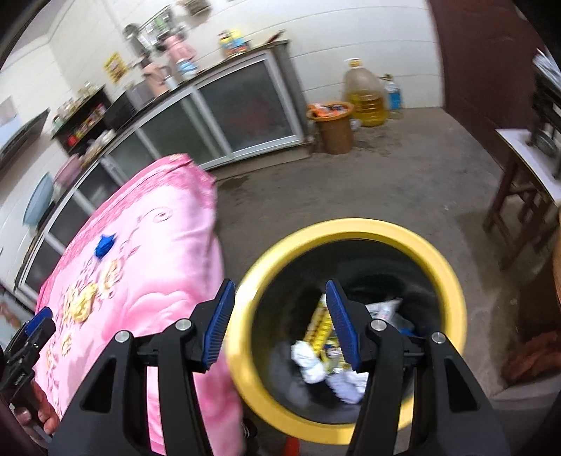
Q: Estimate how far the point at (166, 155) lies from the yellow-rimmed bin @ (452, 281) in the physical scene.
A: 66.3 inches
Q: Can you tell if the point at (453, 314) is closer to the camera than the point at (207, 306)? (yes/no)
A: No
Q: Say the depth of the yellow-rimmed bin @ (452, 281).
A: 6.9 inches
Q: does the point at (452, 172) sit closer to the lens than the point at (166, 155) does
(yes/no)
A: Yes
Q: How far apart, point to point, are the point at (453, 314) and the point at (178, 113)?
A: 58.5 inches
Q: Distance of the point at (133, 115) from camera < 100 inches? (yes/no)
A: Yes
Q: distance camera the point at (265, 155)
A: 52.2 inches
